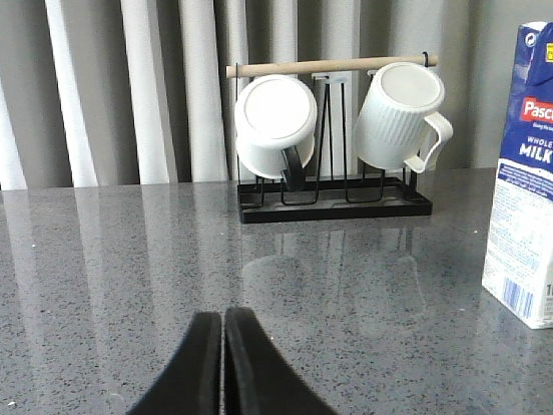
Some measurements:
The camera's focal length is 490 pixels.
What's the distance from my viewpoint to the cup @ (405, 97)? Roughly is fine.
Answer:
That's 0.51 meters.
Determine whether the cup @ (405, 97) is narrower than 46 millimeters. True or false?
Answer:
False
